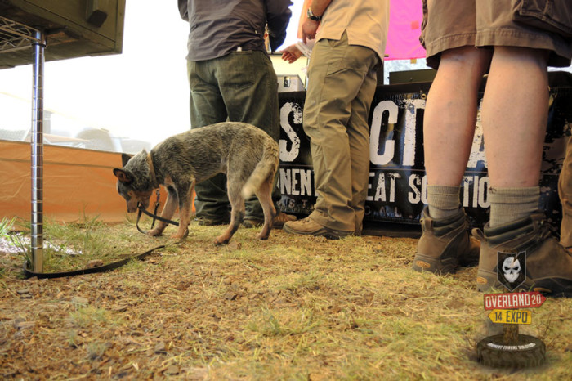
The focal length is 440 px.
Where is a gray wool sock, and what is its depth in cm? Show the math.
Location: (512, 203)
Endpoints: (490, 212), (539, 194)
Span in pixels = sqrt((539 - 490)**2 + (212 - 194)**2) = 52 px
Actual span ~ 12.8 cm
Distance from the camera = focal length * actual span / span in pixels = 440 * 12.8 / 52 = 108.3 cm
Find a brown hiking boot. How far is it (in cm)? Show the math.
Location: (314, 229)
Endpoints: (284, 224), (352, 235)
Span in pixels = sqrt((352 - 284)**2 + (235 - 224)**2) = 69 px
Actual span ~ 30.9 cm
Distance from the camera = focal length * actual span / span in pixels = 440 * 30.9 / 69 = 197.0 cm
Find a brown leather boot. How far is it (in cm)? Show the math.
Location: (445, 244)
Endpoints: (413, 267), (468, 227)
Span in pixels = sqrt((468 - 413)**2 + (267 - 227)**2) = 68 px
Actual span ~ 19.8 cm
Distance from the camera = focal length * actual span / span in pixels = 440 * 19.8 / 68 = 128.1 cm
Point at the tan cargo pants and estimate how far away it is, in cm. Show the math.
Location: (339, 129)
Endpoints: (339, 229), (344, 33)
Span in pixels = sqrt((344 - 339)**2 + (229 - 33)**2) = 196 px
Actual span ~ 88.6 cm
Distance from the camera = focal length * actual span / span in pixels = 440 * 88.6 / 196 = 198.9 cm
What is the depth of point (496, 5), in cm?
107.3
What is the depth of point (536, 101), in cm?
107.1
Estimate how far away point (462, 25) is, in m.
1.203
